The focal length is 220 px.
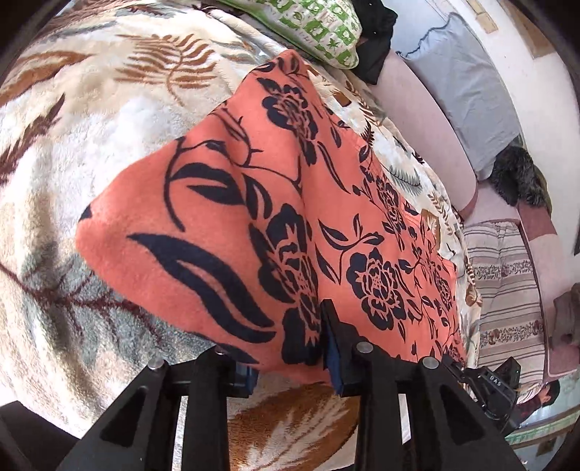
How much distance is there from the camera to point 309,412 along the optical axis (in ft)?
0.39

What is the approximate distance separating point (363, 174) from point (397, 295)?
125 mm

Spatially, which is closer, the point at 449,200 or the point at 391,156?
the point at 391,156

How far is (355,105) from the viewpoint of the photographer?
41.9 cm

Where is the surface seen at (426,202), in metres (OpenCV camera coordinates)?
(0.355, -0.119, 0.487)

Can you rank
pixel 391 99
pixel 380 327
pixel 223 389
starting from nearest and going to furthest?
pixel 223 389 → pixel 380 327 → pixel 391 99

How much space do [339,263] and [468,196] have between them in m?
0.88

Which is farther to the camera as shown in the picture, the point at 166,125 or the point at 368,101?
the point at 368,101

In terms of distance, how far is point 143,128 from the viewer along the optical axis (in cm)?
10.5

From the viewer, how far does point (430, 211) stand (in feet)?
1.62

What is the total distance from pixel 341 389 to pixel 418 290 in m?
0.20

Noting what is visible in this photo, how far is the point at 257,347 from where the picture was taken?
70mm

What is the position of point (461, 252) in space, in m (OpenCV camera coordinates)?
(0.613, 0.015, 0.616)

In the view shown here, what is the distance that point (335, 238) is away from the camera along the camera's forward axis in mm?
153

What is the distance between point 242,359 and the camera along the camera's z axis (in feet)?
0.23

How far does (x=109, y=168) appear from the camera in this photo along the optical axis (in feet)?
0.29

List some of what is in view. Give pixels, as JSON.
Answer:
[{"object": "green patterned pillow", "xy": [319, 25]}, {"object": "orange floral garment", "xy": [283, 217]}, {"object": "leaf-patterned blanket", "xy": [90, 126]}]

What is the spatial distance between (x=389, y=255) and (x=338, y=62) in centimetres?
42.4
